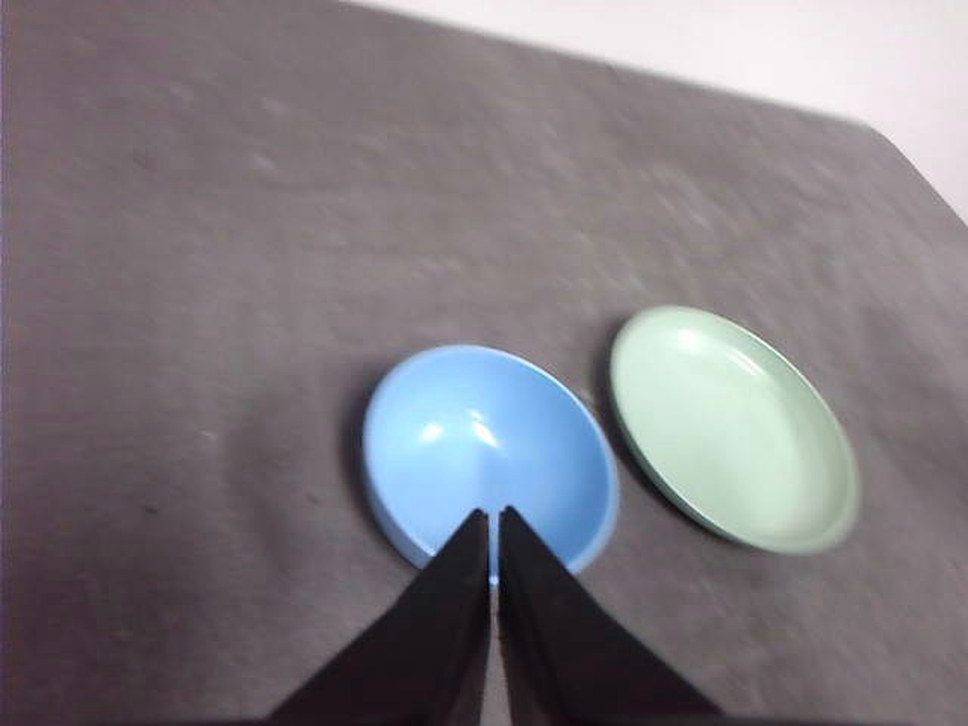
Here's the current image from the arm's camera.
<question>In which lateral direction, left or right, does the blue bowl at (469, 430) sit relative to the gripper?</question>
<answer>Left.</answer>
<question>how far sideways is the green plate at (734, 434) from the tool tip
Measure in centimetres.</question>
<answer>Right: 17.4 centimetres.</answer>
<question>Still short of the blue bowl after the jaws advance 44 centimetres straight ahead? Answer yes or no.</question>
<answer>No.</answer>
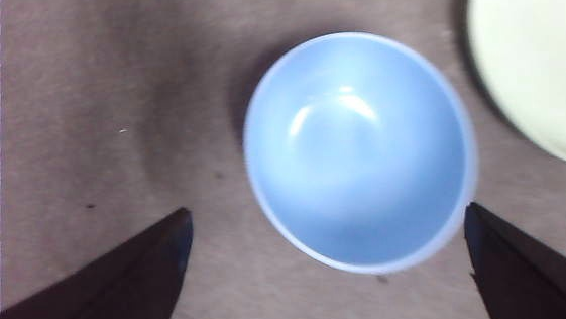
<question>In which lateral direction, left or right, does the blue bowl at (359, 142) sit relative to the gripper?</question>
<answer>Right.</answer>
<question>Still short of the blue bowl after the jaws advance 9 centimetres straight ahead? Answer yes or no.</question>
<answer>Yes.</answer>
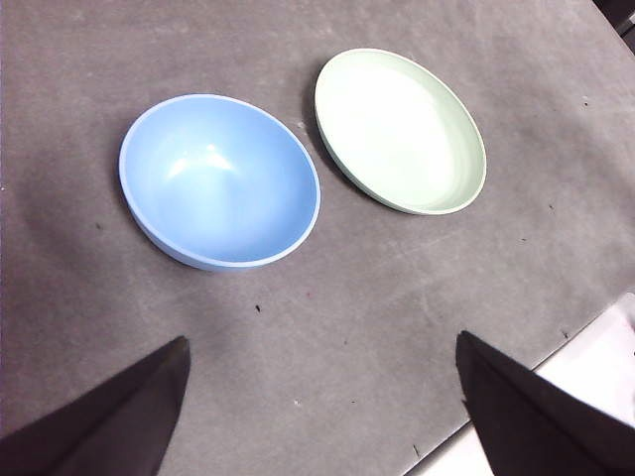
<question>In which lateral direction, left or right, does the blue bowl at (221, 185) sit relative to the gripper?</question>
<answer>Left.</answer>
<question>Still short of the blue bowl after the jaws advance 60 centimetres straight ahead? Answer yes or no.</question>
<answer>No.</answer>
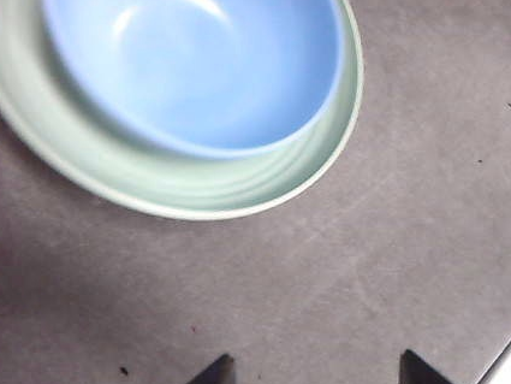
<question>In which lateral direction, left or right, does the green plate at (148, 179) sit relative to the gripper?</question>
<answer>Left.</answer>
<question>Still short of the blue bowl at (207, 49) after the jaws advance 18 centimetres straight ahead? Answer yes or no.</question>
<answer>Yes.</answer>
